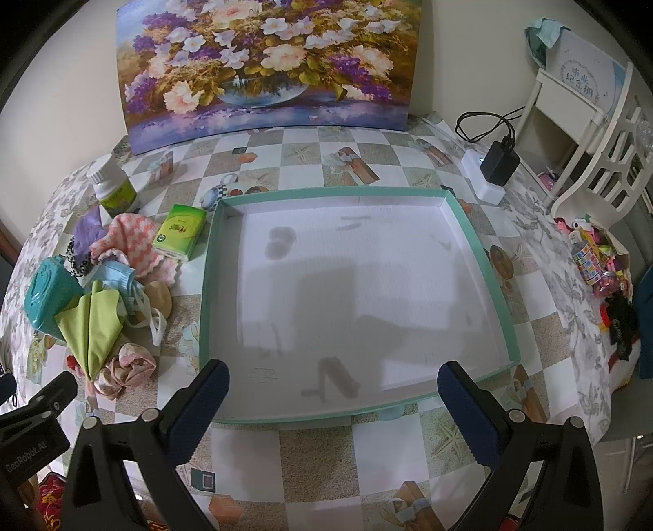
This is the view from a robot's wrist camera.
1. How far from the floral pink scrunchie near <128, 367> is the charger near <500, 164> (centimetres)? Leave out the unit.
54.2
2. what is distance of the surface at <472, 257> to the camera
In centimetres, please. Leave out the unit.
26.8
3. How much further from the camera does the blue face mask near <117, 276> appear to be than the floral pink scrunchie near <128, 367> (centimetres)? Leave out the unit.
2.8
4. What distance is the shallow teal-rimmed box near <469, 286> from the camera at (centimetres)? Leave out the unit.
25.9
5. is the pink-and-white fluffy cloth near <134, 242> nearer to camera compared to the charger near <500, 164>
Yes.
